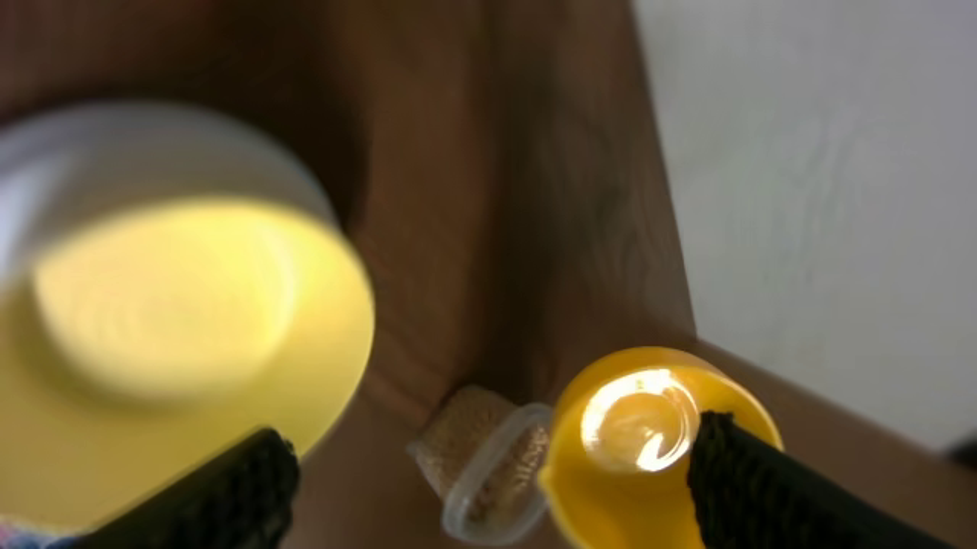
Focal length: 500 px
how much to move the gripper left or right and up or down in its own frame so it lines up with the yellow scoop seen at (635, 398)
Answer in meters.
0.045 to the right, 0.028 down
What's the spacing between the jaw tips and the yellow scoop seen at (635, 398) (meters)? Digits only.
0.072
